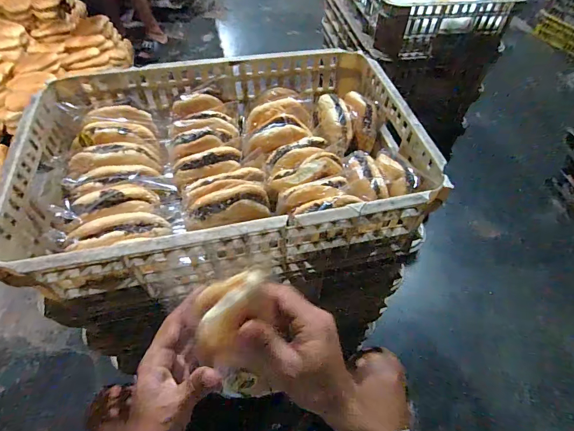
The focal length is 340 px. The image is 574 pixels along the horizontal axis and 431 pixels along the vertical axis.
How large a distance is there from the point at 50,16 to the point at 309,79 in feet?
6.883

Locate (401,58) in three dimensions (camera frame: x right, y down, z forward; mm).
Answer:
(328, -442, 987)

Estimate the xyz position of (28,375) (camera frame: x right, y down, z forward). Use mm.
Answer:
(-724, 453, 981)

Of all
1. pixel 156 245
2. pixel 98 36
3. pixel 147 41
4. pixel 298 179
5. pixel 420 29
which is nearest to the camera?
pixel 156 245

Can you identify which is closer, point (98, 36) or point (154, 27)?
point (98, 36)

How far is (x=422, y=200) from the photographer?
452 mm

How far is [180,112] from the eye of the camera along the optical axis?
679mm

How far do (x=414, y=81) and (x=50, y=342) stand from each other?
134.6 cm

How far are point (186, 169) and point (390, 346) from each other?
2.980 ft

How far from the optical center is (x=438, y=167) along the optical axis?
19.47 inches

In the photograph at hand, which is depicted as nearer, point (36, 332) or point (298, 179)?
point (298, 179)

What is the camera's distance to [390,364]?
50.1cm

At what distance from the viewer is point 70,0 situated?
7.387ft

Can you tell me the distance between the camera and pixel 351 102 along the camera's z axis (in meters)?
0.678

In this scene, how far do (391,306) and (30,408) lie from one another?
3.699 ft

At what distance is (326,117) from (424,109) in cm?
63.0

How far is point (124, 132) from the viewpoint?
2.167ft

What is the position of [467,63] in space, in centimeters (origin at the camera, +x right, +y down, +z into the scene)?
(54.4, -45.5, 103.1)

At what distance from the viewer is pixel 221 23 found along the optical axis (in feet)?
7.842

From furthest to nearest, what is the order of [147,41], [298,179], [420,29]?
[147,41] > [420,29] > [298,179]

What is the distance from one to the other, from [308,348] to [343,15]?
1.209m

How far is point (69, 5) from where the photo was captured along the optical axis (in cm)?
222.4

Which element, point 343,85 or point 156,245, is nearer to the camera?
point 156,245
